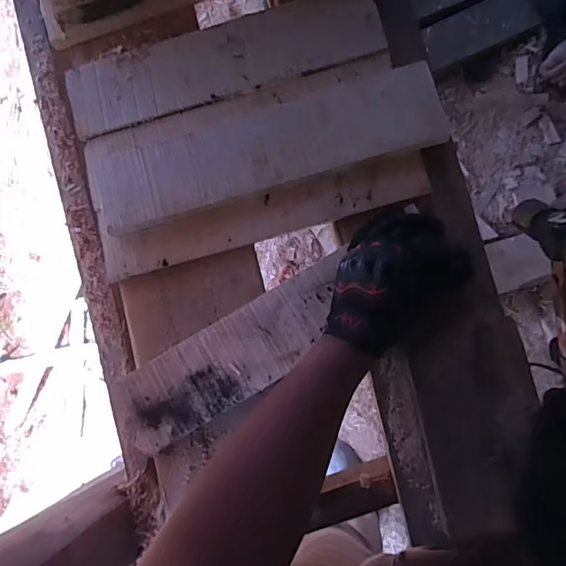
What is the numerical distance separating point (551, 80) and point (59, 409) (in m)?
2.042

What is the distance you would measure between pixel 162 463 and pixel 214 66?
18.43 inches

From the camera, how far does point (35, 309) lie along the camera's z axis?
78.03 inches

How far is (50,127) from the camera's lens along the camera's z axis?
0.596m

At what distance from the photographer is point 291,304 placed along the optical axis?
496mm

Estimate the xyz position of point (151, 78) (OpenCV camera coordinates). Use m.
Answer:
(-0.161, -0.251, 0.552)

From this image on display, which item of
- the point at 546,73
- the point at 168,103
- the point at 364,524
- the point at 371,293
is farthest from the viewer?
the point at 546,73

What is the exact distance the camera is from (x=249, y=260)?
533 mm

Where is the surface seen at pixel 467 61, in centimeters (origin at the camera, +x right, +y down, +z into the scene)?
(48.3, -58.0, 117.6)

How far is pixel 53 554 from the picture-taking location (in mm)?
395

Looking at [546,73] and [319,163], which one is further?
[546,73]

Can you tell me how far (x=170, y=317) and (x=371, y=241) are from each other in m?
0.250

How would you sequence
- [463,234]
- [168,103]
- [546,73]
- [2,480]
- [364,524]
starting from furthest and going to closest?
[2,480] > [546,73] > [364,524] > [168,103] > [463,234]

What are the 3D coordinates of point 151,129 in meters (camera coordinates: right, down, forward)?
(-0.158, -0.185, 0.542)

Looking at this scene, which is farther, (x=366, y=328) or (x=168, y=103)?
(x=168, y=103)

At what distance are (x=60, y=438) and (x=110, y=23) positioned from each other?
175.8 centimetres

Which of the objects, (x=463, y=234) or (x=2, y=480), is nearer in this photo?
(x=463, y=234)

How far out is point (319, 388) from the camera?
39.4 cm

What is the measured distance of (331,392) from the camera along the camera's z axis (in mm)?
401

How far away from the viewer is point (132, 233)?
0.526 m

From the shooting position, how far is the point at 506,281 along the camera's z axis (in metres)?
1.084

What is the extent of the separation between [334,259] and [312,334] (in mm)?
86
